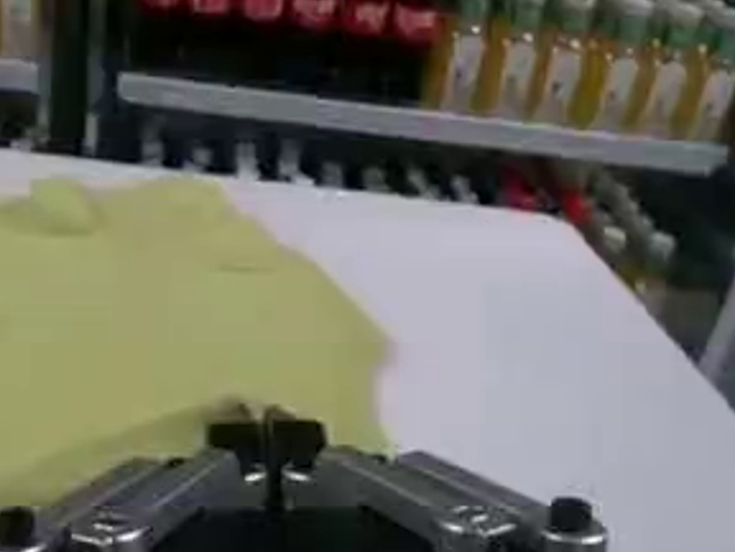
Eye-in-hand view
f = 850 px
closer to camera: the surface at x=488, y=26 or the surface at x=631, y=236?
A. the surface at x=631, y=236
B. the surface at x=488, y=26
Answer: B. the surface at x=488, y=26
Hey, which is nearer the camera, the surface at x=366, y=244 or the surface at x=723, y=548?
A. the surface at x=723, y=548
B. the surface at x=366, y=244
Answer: A. the surface at x=723, y=548
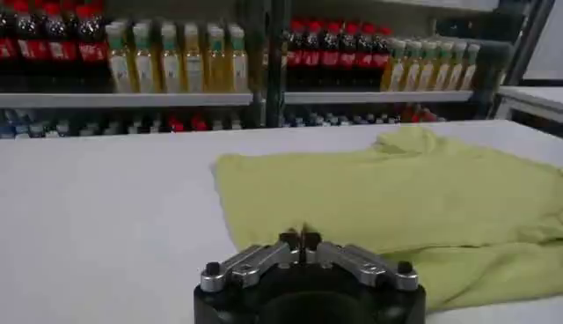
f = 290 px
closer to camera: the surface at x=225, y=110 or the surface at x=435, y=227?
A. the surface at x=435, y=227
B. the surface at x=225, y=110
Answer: A. the surface at x=435, y=227
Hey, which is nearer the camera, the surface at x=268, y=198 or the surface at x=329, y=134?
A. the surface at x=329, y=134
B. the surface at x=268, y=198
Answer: B. the surface at x=268, y=198
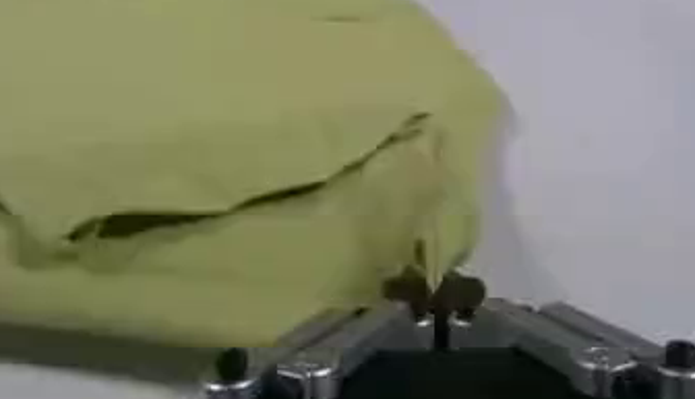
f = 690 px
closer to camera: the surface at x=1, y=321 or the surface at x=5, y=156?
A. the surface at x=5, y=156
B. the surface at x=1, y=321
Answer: B. the surface at x=1, y=321
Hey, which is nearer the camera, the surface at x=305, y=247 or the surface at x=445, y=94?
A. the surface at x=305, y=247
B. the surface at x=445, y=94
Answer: A. the surface at x=305, y=247
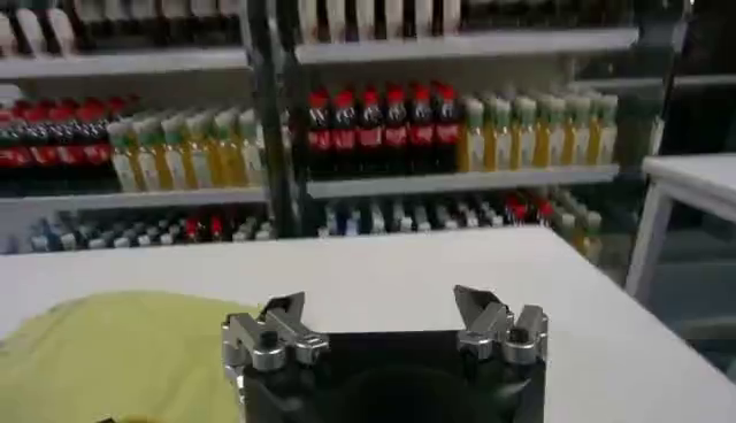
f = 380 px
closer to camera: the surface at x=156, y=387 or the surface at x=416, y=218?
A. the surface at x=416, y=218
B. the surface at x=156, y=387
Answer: B. the surface at x=156, y=387
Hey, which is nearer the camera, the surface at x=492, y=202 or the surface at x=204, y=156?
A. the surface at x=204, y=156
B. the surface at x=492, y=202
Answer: A. the surface at x=204, y=156
